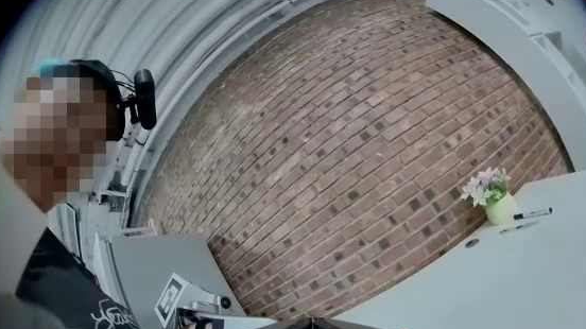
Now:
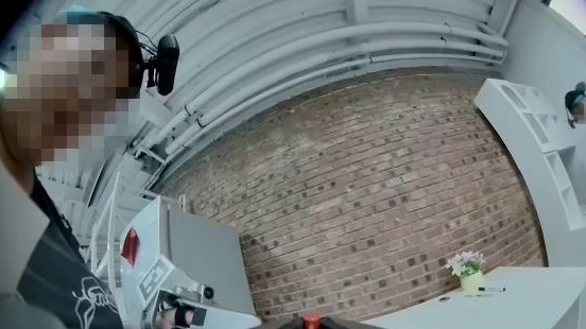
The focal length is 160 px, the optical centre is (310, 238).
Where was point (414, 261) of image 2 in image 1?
[418, 203]
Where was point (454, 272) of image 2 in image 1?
[477, 201]
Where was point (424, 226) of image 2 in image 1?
[417, 153]
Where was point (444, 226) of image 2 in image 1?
[443, 146]
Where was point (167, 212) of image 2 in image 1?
[109, 246]
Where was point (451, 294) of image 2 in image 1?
[479, 234]
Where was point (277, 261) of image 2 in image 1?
[253, 254]
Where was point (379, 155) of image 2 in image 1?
[330, 87]
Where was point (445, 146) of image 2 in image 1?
[409, 55]
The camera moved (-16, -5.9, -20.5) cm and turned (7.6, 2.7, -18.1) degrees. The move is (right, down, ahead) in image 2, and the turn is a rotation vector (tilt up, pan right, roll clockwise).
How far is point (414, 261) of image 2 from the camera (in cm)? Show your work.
Match in image 1: (418, 203)
Lens distortion: too large to triangulate
Depth by eye: about 79.7 cm
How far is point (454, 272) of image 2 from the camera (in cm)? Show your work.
Match in image 1: (477, 201)
Lens distortion: too large to triangulate
Depth by eye: about 62.8 cm
